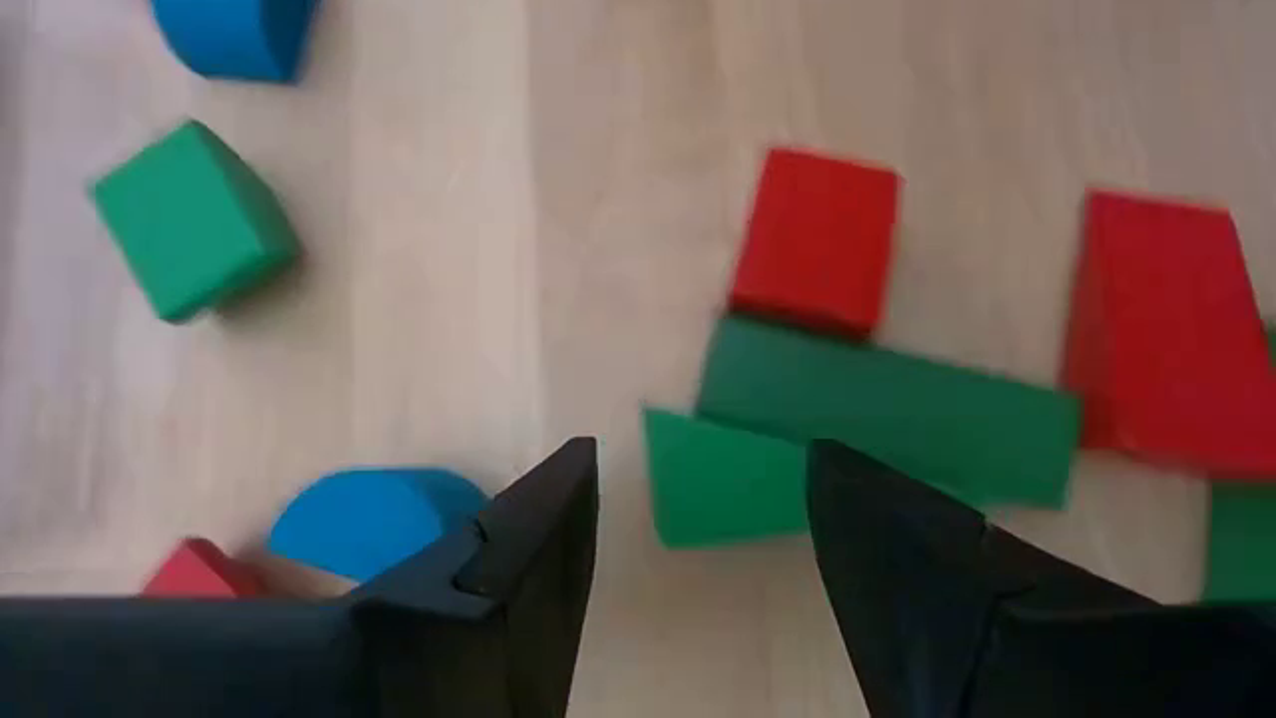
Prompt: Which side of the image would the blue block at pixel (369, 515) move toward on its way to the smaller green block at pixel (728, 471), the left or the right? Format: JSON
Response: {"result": "right"}

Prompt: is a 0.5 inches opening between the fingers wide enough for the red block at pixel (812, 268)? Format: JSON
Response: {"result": false}

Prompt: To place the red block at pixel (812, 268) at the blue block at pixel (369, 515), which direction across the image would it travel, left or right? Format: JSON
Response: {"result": "left"}

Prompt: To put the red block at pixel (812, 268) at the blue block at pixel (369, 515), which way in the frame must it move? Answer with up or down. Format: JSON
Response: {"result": "down"}

